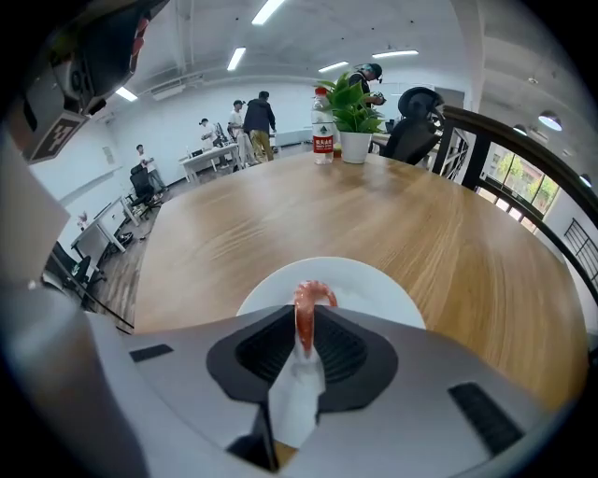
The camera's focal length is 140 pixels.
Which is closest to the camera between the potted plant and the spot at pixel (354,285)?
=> The spot at pixel (354,285).
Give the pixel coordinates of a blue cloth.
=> Blue cloth not found.
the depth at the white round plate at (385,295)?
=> 113 millimetres.
